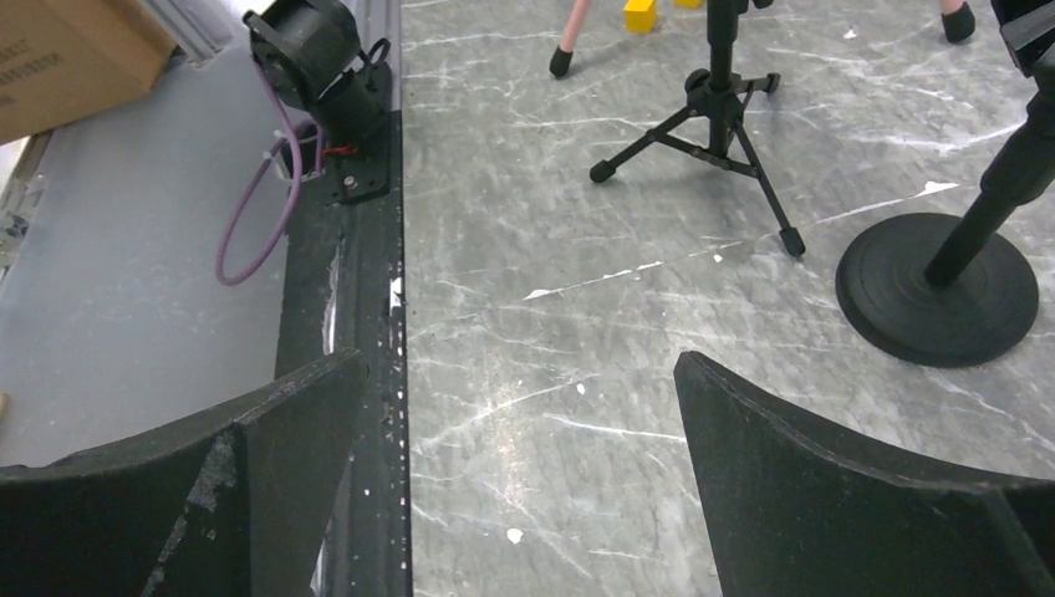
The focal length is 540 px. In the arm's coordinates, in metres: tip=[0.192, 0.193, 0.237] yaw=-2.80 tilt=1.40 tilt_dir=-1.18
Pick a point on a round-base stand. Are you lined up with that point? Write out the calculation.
Round-base stand: pixel (954, 326)
Spot straight below the gripper: (620, 500)
Offset right in the picture ≈ 0.214 m
Offset up in the picture ≈ 0.091 m
Picture right, in the arm's axes = (cos(yaw), sin(yaw)) = (cos(-2.80), sin(-2.80)) = (-0.942, -0.335)
Picture up, in the arm's axes = (-sin(yaw), cos(yaw)) = (0.335, -0.942)
Move = offset right × picture right + offset up × picture up = 0.214 × (-0.942, -0.335) + 0.091 × (0.335, -0.942) = (-0.171, -0.157) m
Target = tip + move = (0.192, 0.193) + (-0.171, -0.157) = (0.021, 0.036) m
Distance to move = √((-0.171)² + (-0.157)²) = 0.232 m
Lined up (within 0.02 m)? 0.232 ≥ 0.02, so no
